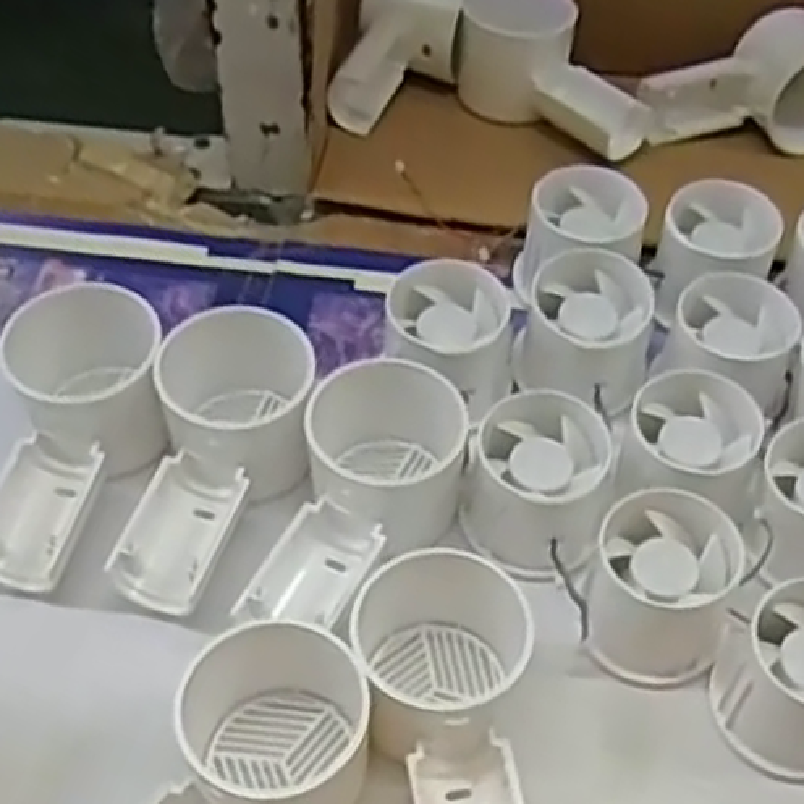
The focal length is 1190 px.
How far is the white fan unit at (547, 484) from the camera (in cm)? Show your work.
Edges: (537, 389), (537, 580)
Physical span ≈ 7.4 cm
Span in the image = 580 − 389 = 191 px
Depth = focal length × physical span / span in the image = 1190 × 7.4 / 191 = 46.1 cm
